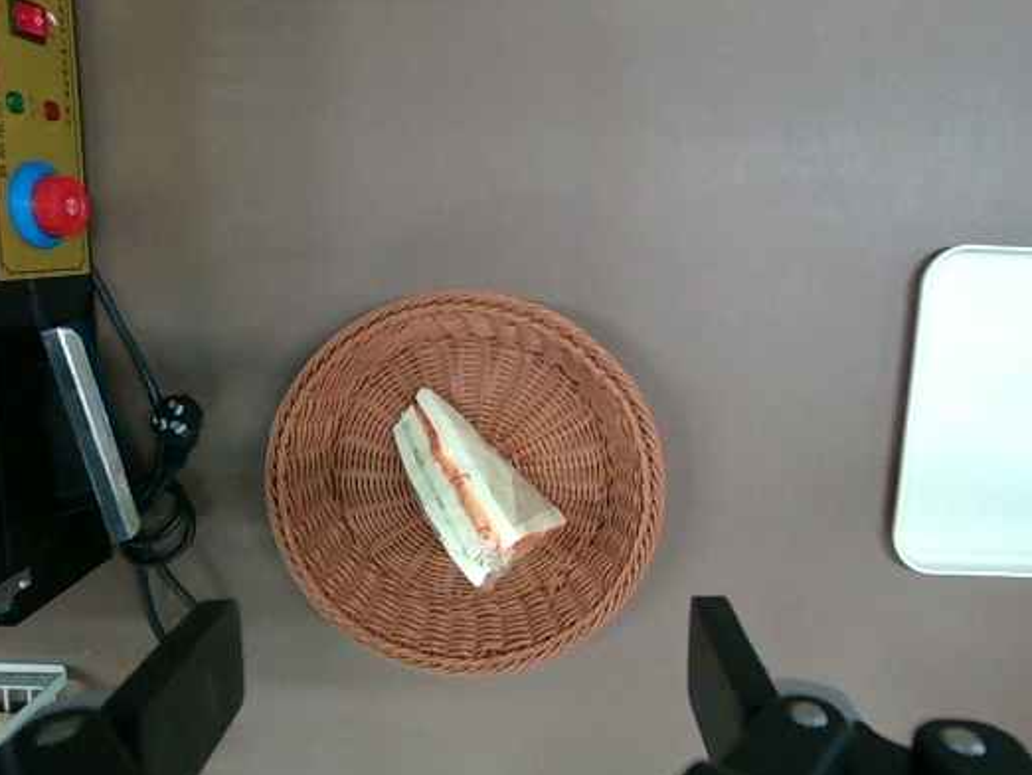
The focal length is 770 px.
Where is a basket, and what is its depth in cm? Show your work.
Location: (526, 376)
Edge pixels: (267, 484), (663, 484)
Size in the image = 663 - 267 = 396 px
Real size: about 28.8 cm
Depth = focal length * real size / size in the image = 770 * 28.8 / 396 = 56.0 cm
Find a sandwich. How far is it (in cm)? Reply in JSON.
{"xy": [487, 515], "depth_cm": 50.0}
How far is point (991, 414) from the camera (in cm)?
60.6
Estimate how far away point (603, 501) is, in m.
0.60
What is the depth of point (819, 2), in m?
0.56
